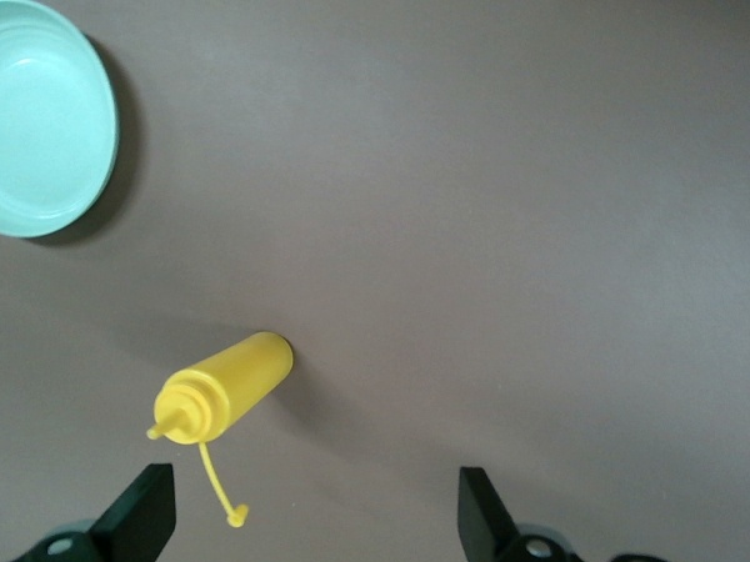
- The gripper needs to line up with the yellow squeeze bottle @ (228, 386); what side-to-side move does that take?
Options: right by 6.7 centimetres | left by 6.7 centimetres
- left by 6.7 centimetres
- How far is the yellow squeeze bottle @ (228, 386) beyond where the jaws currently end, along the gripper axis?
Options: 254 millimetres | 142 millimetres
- 142 millimetres
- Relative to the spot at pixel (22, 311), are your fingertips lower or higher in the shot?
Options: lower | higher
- lower
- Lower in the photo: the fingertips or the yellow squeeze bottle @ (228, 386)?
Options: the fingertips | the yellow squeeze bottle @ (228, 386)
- the fingertips
